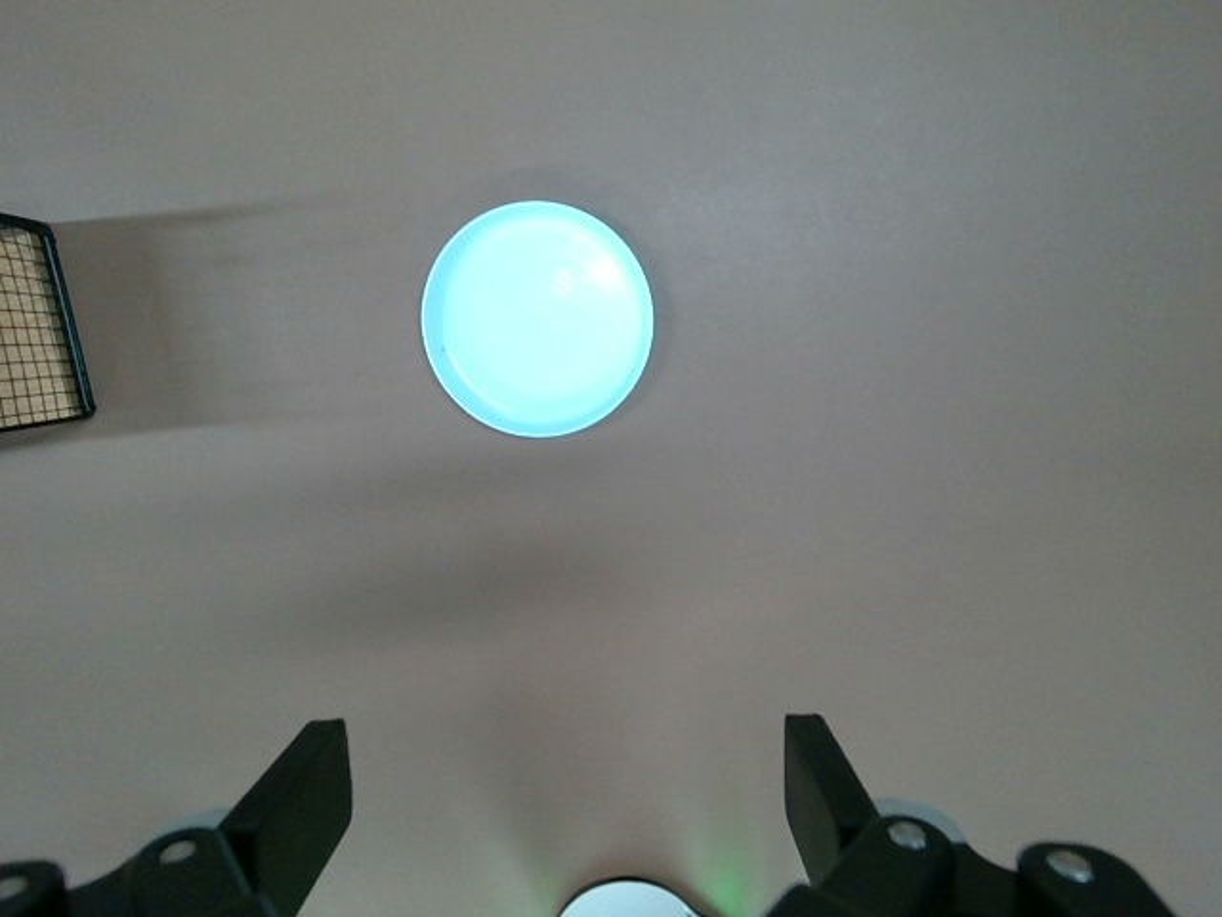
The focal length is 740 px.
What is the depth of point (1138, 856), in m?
0.691
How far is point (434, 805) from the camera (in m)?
0.687
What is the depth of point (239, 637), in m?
0.658
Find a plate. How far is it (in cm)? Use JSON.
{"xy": [537, 310], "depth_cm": 60.1}
